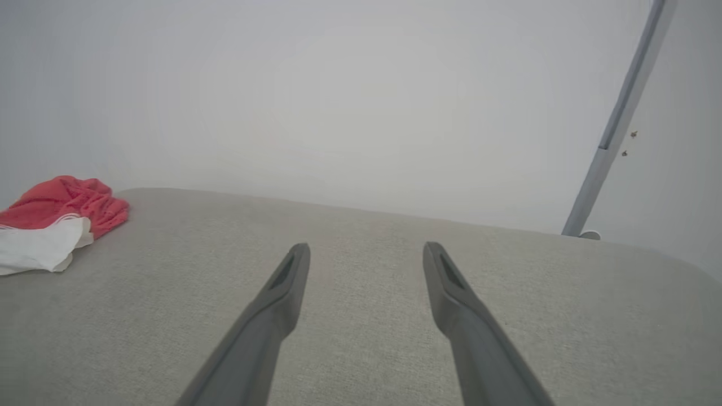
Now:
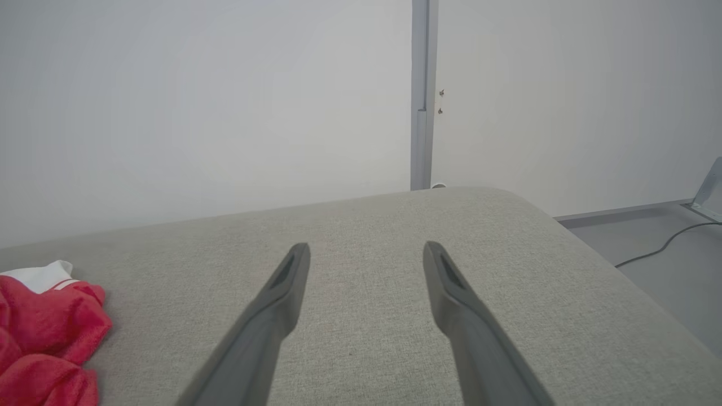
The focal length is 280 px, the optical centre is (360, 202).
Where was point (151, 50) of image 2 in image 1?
[351, 48]
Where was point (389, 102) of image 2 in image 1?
[571, 134]
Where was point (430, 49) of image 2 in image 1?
[637, 84]
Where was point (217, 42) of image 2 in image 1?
[412, 48]
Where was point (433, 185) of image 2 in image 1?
[583, 232]
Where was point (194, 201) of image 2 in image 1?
[341, 188]
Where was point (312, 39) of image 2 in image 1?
[508, 56]
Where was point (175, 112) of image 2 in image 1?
[353, 107]
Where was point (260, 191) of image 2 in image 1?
[402, 194]
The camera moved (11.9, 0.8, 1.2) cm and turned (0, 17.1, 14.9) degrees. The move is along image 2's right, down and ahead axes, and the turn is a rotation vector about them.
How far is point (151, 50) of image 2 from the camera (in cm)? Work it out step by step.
In image 1: (351, 48)
Lens distortion: too large to triangulate
Depth by eye ~ 45.9 cm
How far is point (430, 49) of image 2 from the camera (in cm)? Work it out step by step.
In image 1: (637, 84)
Lens distortion: too large to triangulate
Depth by eye ~ 58.1 cm
